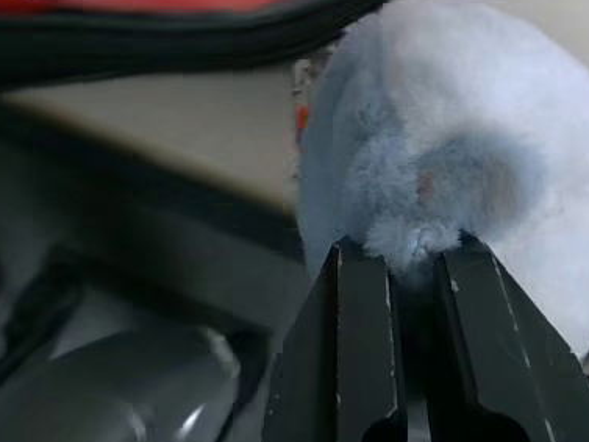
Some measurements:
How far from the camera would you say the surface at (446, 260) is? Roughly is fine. 8 centimeters
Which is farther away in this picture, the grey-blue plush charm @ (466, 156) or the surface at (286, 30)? the surface at (286, 30)
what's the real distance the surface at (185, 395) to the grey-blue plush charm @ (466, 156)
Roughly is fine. 36 centimeters
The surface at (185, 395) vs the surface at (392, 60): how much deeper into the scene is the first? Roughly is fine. 31 centimeters
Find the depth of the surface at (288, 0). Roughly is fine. 17 centimeters
